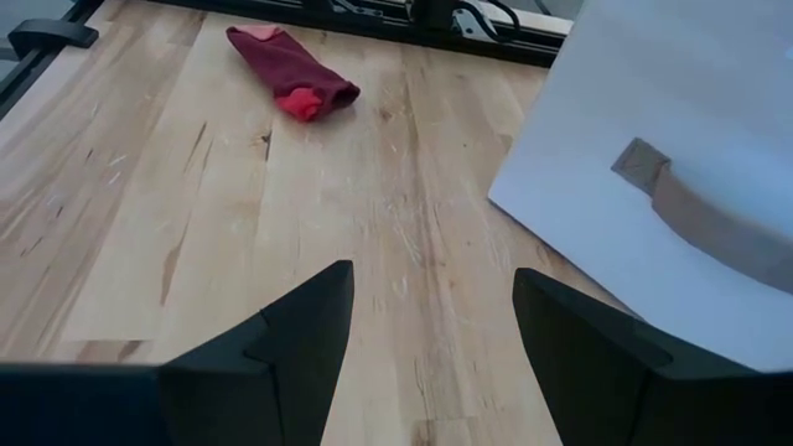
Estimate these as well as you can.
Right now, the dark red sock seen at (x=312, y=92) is 296 millimeters from the gripper tips.
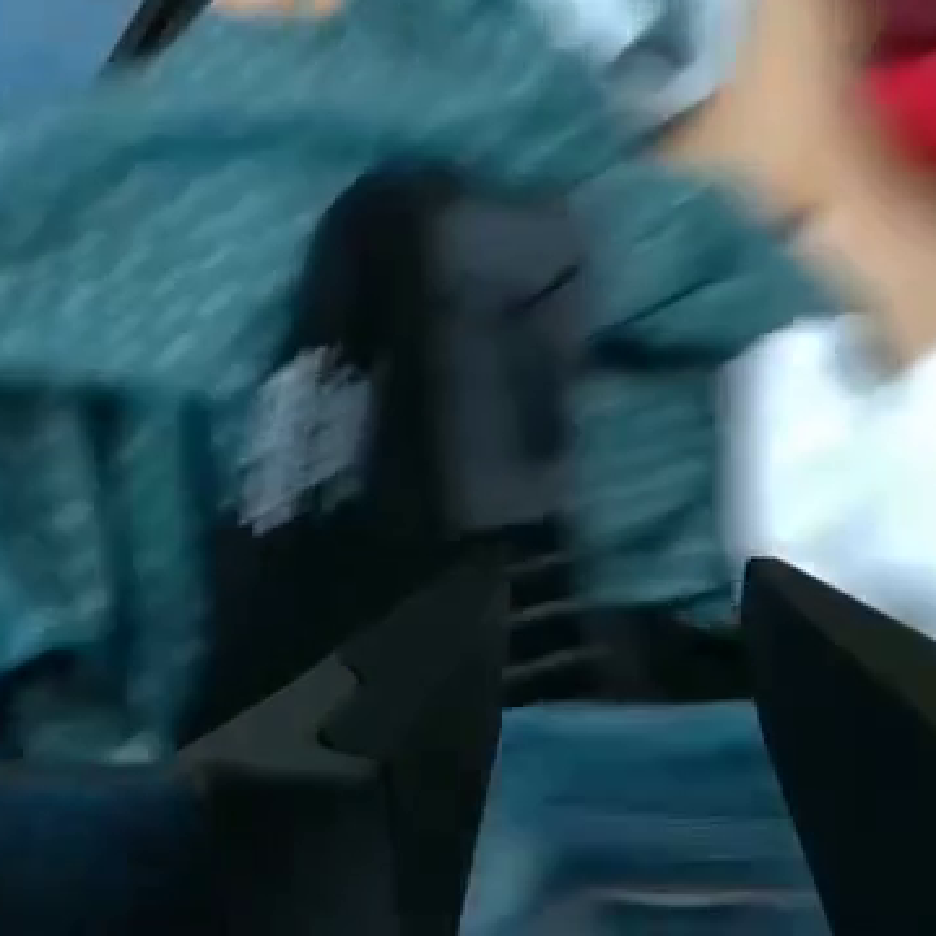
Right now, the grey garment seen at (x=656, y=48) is 175 millimeters from the gripper tips.
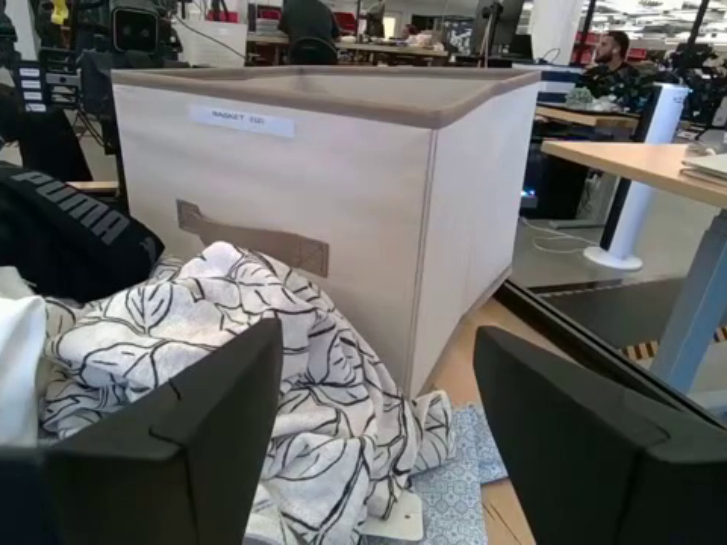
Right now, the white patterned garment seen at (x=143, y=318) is 173 millimeters from the gripper tips.
